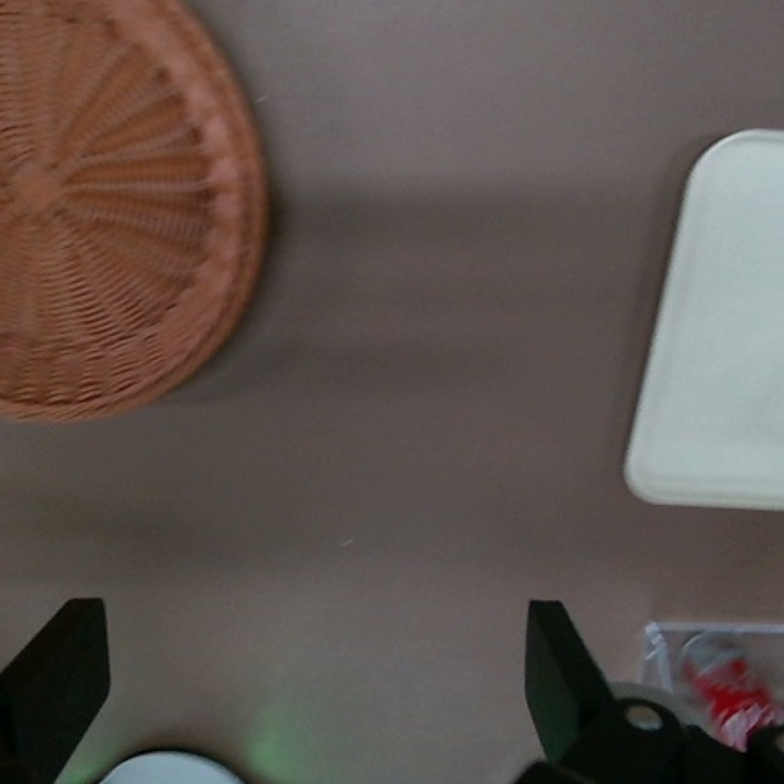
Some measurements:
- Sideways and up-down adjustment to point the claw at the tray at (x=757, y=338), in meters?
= 0.277 right / 0.028 up
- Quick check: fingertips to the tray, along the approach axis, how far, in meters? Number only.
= 0.332
